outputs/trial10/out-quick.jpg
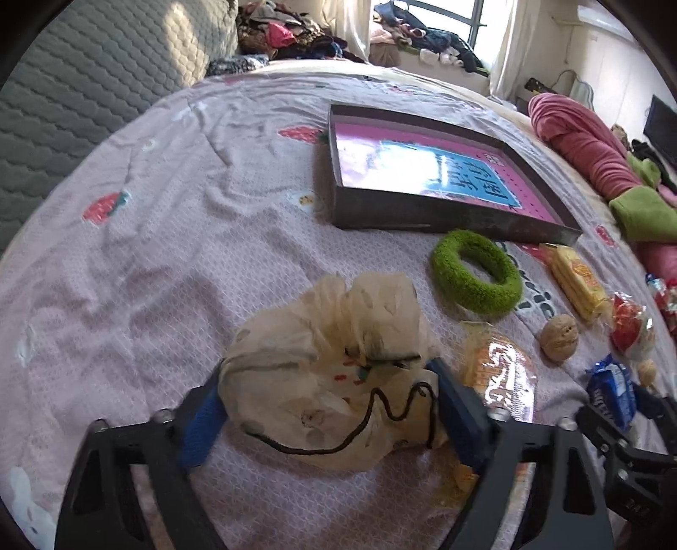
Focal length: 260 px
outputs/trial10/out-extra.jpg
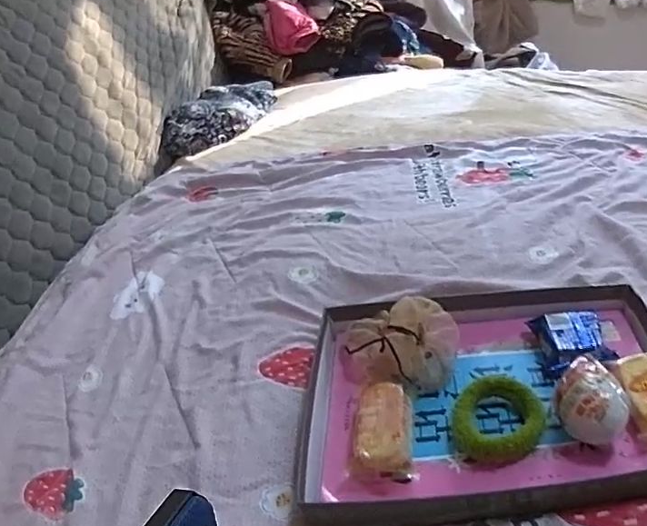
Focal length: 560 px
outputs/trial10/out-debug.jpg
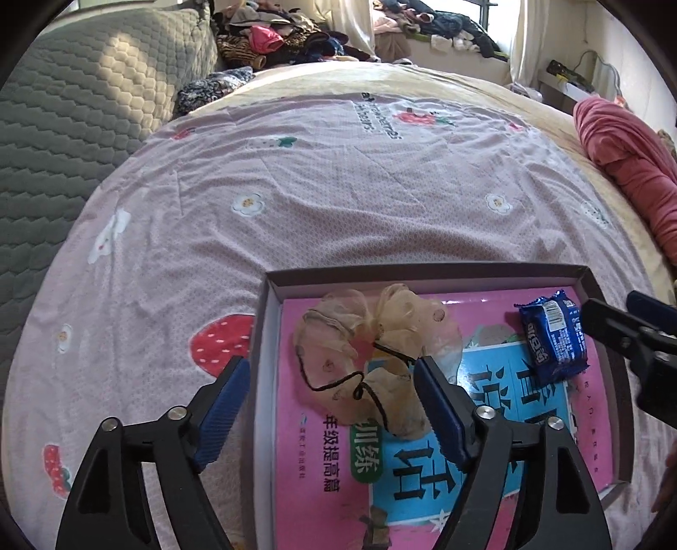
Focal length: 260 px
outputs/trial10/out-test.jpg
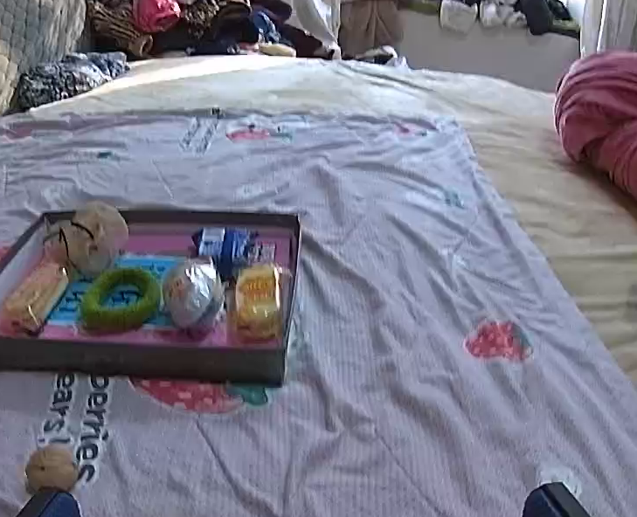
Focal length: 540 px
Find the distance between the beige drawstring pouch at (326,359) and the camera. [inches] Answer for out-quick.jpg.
3.5

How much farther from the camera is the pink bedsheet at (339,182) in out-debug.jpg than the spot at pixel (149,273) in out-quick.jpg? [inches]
4.7

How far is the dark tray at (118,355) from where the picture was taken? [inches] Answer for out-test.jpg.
15.3

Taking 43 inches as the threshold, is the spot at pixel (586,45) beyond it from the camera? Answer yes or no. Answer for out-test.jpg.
Yes

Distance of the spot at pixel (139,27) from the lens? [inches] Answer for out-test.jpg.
67.0

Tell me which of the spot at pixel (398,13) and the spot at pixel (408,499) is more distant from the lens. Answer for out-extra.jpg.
spot at pixel (398,13)

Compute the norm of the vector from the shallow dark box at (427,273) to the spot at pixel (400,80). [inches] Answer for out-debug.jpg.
32.6

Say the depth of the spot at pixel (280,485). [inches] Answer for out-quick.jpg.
3.4

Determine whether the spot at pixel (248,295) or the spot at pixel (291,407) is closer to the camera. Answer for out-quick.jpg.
spot at pixel (291,407)

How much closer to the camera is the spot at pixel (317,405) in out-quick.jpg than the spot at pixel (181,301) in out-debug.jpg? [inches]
4.6

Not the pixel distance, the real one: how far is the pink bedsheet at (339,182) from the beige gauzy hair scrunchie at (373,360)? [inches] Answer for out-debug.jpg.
7.8

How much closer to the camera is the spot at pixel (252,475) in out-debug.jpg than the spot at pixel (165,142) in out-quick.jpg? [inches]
5.9

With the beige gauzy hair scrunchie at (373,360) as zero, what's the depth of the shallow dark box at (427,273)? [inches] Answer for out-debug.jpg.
2.0

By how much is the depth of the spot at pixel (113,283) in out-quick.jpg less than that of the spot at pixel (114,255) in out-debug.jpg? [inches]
3.7

